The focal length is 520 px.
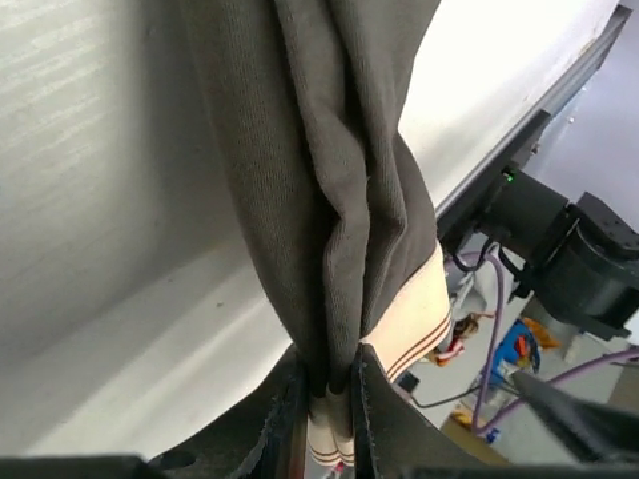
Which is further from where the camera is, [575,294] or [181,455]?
[575,294]

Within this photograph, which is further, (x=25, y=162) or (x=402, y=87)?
(x=402, y=87)

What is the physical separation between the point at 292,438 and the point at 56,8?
78mm

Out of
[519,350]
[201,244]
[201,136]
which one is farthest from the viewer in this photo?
[519,350]

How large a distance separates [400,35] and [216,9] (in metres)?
0.068

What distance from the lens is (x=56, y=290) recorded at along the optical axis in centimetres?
11.8

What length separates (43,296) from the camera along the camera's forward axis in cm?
11.5

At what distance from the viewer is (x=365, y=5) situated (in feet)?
0.377

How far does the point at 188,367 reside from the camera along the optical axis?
194mm

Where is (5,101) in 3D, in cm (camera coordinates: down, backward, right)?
(-2.1, -8.5, -4.9)

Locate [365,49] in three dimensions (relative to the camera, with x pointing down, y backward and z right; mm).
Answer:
(-41, -115, 10)

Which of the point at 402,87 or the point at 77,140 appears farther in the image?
the point at 402,87

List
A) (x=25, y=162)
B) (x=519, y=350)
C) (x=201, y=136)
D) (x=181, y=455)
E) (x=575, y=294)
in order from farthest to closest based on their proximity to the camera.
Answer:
(x=519, y=350), (x=575, y=294), (x=201, y=136), (x=25, y=162), (x=181, y=455)

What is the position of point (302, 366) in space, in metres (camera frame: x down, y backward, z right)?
(0.030, -0.121, -0.004)

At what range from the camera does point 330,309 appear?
0.401 ft

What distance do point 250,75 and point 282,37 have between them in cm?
1.1

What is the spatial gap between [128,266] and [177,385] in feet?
0.259

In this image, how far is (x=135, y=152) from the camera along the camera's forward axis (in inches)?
4.44

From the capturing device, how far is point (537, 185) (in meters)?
0.417

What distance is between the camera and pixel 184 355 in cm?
18.5

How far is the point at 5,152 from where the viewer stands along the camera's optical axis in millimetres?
90

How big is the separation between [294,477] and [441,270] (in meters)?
0.100

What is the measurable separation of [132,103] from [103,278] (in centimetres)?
4.5
